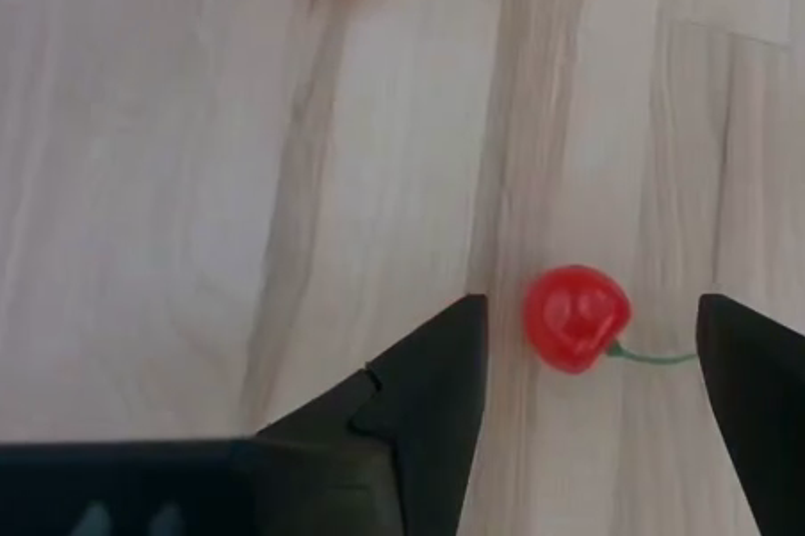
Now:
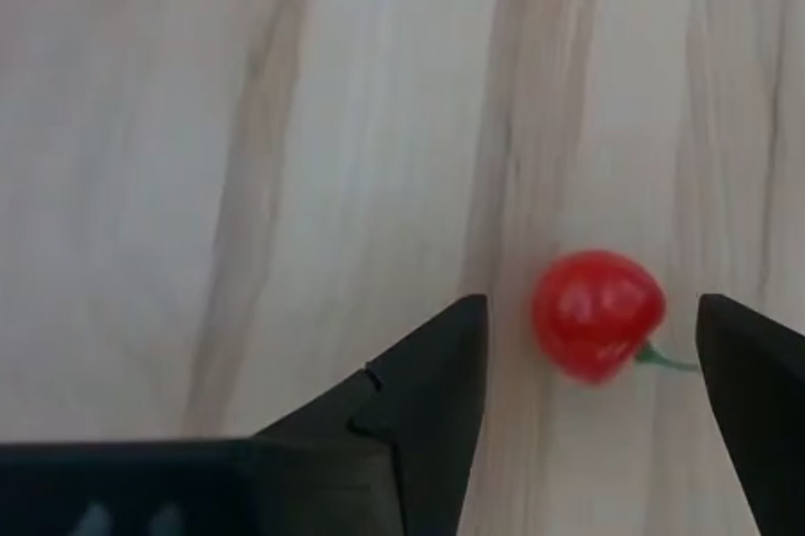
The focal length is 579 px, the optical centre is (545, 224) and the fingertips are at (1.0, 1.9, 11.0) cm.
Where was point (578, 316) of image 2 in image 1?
[560, 318]
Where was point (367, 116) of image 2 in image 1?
[389, 156]
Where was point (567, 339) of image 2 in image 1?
[551, 336]
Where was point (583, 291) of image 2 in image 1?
[564, 298]
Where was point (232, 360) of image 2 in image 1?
[279, 351]
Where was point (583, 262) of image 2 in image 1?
[564, 275]
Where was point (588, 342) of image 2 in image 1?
[568, 339]
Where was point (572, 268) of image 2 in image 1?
[555, 279]
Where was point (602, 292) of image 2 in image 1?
[580, 300]
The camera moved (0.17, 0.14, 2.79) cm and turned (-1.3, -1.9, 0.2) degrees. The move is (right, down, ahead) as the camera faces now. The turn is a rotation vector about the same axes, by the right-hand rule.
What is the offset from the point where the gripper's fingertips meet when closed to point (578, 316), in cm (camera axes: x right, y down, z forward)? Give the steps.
Match in image 1: (560, 318)
Lens distortion: small, but there's too little parallax to triangulate reliably
Depth by eye ≈ 10.9 cm
Right of the camera = (x − centre x) × depth / focal length = (578 − 545) × 10.9 / 579 = 0.6 cm
Down from the camera = (y − centre y) × depth / focal length = (316 − 224) × 10.9 / 579 = 1.7 cm
Offset = (right, down, depth) − fingertips = (0.6, 1.7, 10.9) − (1.0, 1.9, 11.0) = (-0.4, -0.2, -0.1) cm
Between the fingers? yes
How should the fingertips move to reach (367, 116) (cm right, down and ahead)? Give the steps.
Match in image 1: (389, 156)
Lens distortion: small
Without the rotation = (389, 156) rotated by (1.3, 1.9, -0.2) degrees = (409, 144)
Shift in x = 409 − 367 = 42 px
Pixels from centre = 409 − 545 = -136 px
Depth = (focal length × move right − pixels from centre × move ahead) / shift = (579 × 0.17 − (-136) × 2.79) / 42 = (98.43 − (-379.44)) / 42 = 477.87 / 42 = 11.4 cm
Right of the camera = (x − centre x) × depth / focal length = (367 − 545) × 11.4 / 579 = -3.5 cm
Down from the camera = (y − centre y) × depth / focal length = (116 − 224) × 11.4 / 579 = -2.1 cm
Offset = (right, down, depth) − fingertips = (-3.5, -2.1, 11.4) − (1.0, 1.9, 11.0) = (-4.5, -4.0, 0.4) cm
Between the fingers? no
